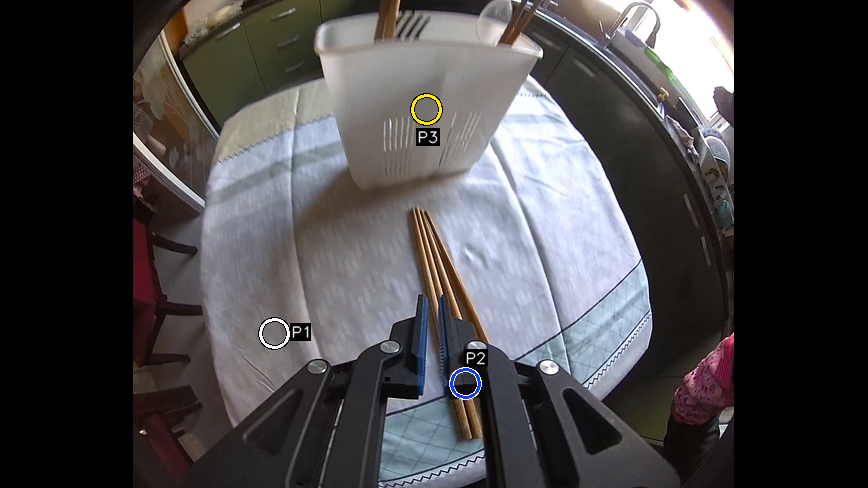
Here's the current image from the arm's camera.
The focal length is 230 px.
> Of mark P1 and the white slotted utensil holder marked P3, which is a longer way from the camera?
mark P1
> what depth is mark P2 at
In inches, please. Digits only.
2.6
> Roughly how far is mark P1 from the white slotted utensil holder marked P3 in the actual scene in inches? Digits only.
9.1
